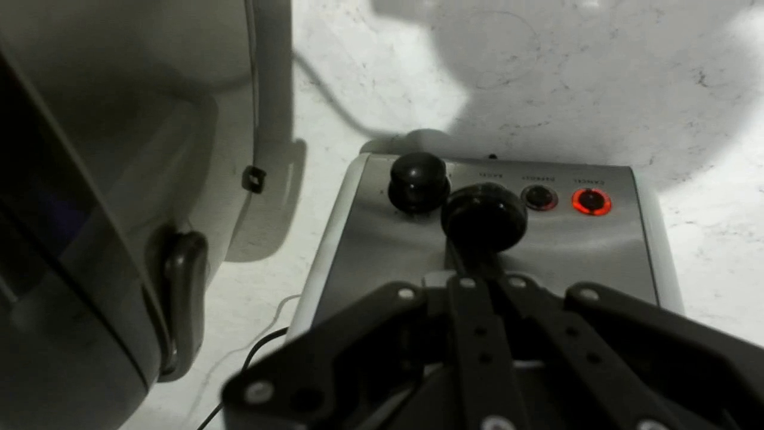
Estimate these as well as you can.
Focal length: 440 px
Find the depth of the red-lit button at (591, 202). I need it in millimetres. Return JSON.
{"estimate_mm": 195}
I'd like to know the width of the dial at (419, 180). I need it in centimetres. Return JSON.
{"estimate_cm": 2.8}
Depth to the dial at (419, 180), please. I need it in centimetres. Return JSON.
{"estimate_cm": 19.8}
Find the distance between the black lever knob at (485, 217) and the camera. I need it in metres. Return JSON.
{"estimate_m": 0.164}
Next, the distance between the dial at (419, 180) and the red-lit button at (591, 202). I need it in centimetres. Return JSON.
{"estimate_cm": 7.7}
